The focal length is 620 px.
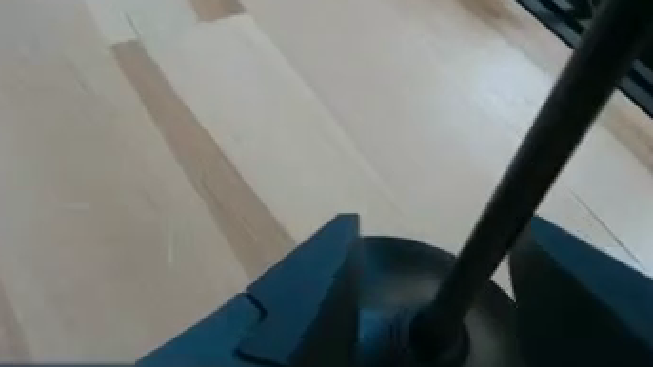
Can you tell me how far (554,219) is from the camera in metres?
0.17

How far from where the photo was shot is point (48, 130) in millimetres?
160

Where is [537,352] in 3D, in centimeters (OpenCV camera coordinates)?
(3.2, 2.5, 9.1)

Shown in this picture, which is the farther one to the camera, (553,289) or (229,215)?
(229,215)

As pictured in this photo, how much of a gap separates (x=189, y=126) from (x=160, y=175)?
1.8cm

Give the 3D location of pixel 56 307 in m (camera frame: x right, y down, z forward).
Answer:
(-0.055, 0.025, 0.132)

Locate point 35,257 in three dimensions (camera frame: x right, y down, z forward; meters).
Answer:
(-0.062, 0.015, 0.138)

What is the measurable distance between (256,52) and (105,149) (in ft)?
0.18

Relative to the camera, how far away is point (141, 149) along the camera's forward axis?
0.526 feet

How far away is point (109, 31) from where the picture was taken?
0.18m

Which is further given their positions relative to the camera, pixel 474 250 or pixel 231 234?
pixel 231 234

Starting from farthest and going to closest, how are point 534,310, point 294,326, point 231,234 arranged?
point 231,234, point 534,310, point 294,326

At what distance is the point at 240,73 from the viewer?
0.18m

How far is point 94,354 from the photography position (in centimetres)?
12.7

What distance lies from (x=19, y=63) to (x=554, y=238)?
0.15m

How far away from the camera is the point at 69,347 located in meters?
0.13

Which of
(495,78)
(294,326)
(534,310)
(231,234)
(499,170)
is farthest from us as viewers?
(495,78)

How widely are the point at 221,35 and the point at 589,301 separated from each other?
14.8cm

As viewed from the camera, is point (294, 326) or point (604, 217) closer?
point (294, 326)

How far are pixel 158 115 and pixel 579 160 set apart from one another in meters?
0.12

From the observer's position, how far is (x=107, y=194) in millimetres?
151

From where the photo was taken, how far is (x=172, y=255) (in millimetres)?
143

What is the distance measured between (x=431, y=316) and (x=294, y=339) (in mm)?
33
